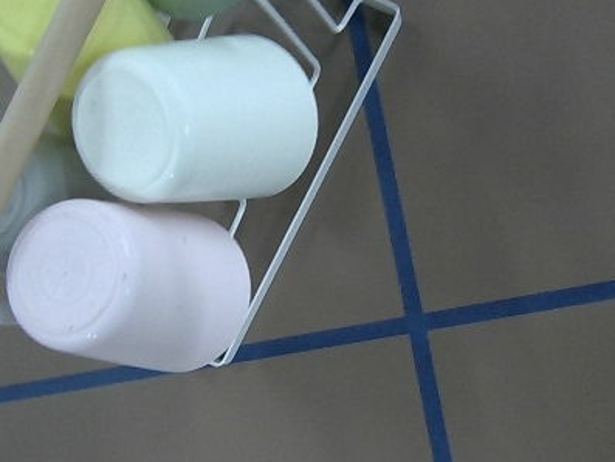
In terms of depth, which comes first from the camera: the spot at [290, 200] or the spot at [78, 261]?
Answer:
The spot at [78, 261]
Range to the spot at [53, 222]? Use inches.
Answer:
10.1 inches
Figure out whether the spot at [194, 137] or the spot at [282, 299] is nearer the camera.
Answer:
The spot at [194, 137]
What depth would a depth sensor at the camera report for the spot at [575, 41]? Use inches.
Answer:
15.5 inches
